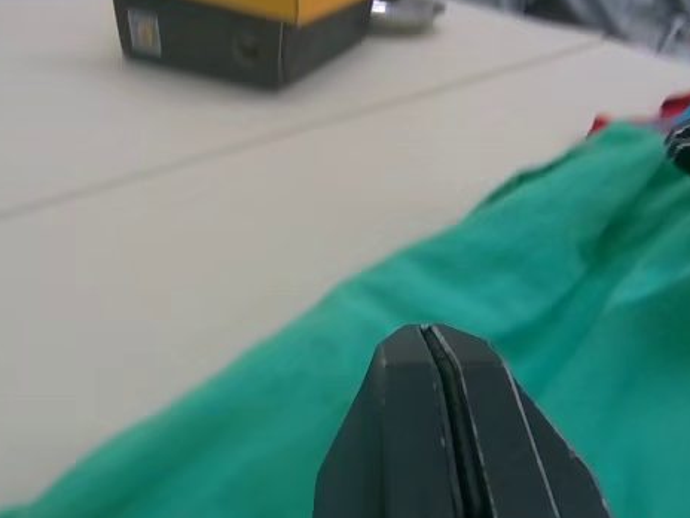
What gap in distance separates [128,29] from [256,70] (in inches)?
4.22

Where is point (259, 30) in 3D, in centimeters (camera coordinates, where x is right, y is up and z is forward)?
(-5.7, 15.1, 39.9)

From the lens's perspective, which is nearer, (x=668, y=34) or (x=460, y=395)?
(x=460, y=395)

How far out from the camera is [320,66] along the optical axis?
1.562ft

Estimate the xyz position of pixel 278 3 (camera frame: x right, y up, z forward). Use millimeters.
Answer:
(-42, 163, 385)

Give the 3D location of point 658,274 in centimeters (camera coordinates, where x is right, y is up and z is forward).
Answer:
(9.0, -0.4, 16.6)

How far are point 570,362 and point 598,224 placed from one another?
60 millimetres

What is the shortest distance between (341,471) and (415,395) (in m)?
0.012

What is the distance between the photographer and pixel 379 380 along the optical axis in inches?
2.82

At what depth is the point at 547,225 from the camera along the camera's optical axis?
176mm

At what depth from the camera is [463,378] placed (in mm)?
71

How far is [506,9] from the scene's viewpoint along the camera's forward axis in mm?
949

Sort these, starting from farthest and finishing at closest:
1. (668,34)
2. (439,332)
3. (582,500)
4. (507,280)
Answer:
1. (668,34)
2. (507,280)
3. (439,332)
4. (582,500)

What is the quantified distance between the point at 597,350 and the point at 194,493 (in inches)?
4.20

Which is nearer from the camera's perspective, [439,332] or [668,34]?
[439,332]

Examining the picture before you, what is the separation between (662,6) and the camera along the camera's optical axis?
95.8 centimetres

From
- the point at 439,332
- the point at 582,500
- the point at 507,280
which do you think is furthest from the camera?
the point at 507,280

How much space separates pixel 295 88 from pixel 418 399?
39.9cm

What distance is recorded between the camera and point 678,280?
164 millimetres

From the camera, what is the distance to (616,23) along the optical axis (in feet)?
3.142

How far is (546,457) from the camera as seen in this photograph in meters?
0.062

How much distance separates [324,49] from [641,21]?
735 mm
